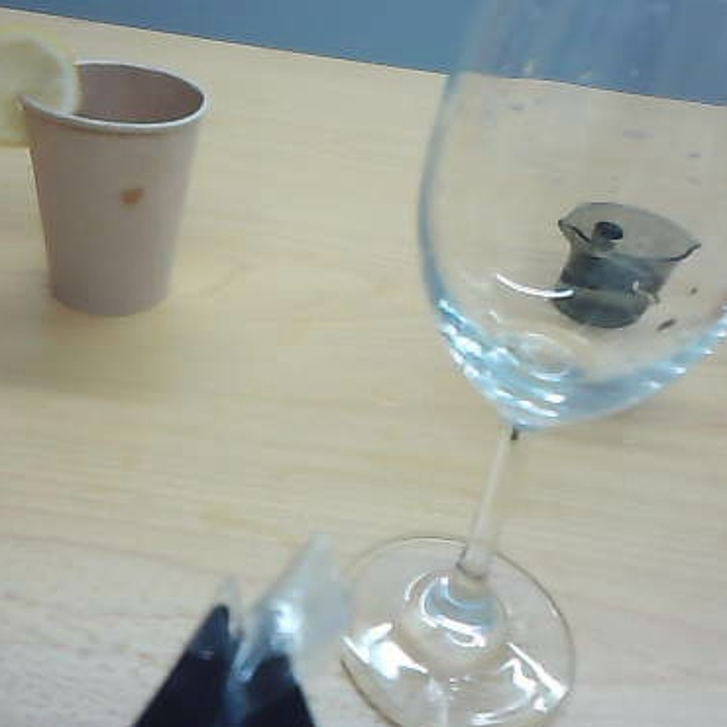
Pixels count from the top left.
the beige cup z distance from camera (metres) ... 0.352
gripper lateral delta to the lemon slice (metres) ... left by 0.115
gripper lateral delta to the beige cup (metres) ... left by 0.076
forward gripper travel left to the goblet (metres) ... 0.090
the goblet horizontal offset from tool tip (metres) ... right by 0.065
end effector to the lemon slice axial (metres) ... 0.268
